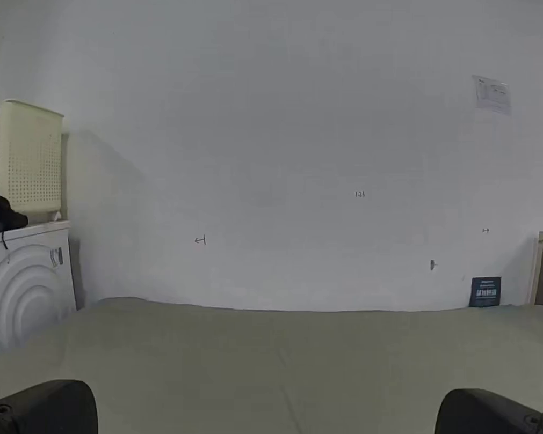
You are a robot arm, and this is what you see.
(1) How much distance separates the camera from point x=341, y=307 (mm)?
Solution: The camera is 1197 millimeters from point x=341, y=307.
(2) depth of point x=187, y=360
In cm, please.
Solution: Roughly 72.0 centimeters.
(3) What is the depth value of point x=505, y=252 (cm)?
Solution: 114.1 centimeters or so.
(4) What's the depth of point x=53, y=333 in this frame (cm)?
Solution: I'd estimate 77.3 centimeters.
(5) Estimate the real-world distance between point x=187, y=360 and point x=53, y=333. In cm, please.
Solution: It comes to 49.2 centimeters.
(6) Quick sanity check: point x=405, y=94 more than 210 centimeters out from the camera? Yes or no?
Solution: no
